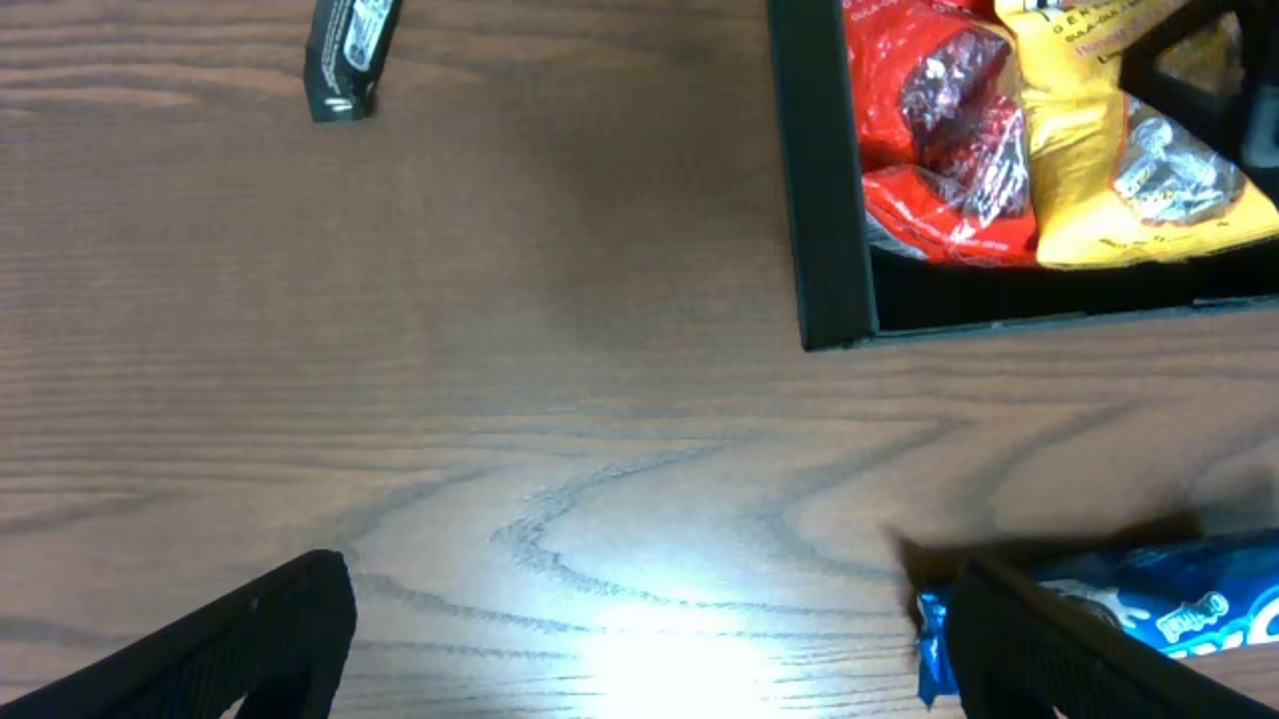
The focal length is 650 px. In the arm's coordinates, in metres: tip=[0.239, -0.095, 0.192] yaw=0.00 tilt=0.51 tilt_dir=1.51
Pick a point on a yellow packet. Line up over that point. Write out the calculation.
Yellow packet: at (1144, 198)
Where the gripper would land: (626, 459)
Offset right in the picture ≈ 0.190 m
Offset up in the picture ≈ 0.103 m
Picture right, in the arm's axes = (cos(yaw), sin(yaw)) = (cos(0.00), sin(0.00)) = (1.000, 0.000)
Picture up, in the arm's axes = (-sin(yaw), cos(yaw)) = (0.000, 1.000)
Move = offset right * picture right + offset up * picture up = 0.190 * (1.000, 0.000) + 0.103 * (0.000, 1.000) = (0.190, 0.103) m
New position = tip + move = (0.239, -0.095) + (0.190, 0.103) = (0.429, 0.008) m
Distance to move = sqrt(0.190^2 + 0.103^2) = 0.216 m
Lined up before the move (within 0.02 m)? 0.216 >= 0.02, so no
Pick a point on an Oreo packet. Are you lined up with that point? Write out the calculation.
Oreo packet: at (352, 42)
Where the gripper would land: (626, 459)
Offset right in the picture ≈ -0.121 m
Offset up in the picture ≈ 0.182 m
Picture right, in the arm's axes = (cos(yaw), sin(yaw)) = (cos(0.00), sin(0.00)) = (1.000, 0.000)
Picture up, in the arm's axes = (-sin(yaw), cos(yaw)) = (0.000, 1.000)
Move = offset right * picture right + offset up * picture up = -0.121 * (1.000, 0.000) + 0.182 * (0.000, 1.000) = (-0.121, 0.182) m
New position = tip + move = (0.239, -0.095) + (-0.121, 0.182) = (0.118, 0.087) m
Distance to move = sqrt((-0.121)^2 + 0.182^2) = 0.219 m
Lined up (within 0.02 m)? 0.219 >= 0.02, so no
